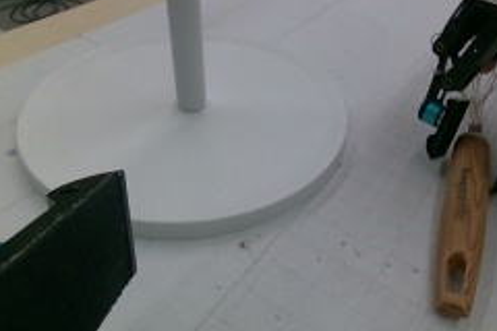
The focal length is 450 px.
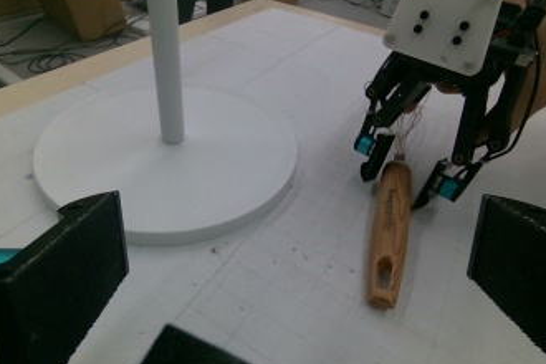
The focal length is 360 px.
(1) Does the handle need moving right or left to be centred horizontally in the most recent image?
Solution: left
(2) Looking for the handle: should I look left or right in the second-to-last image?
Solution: right
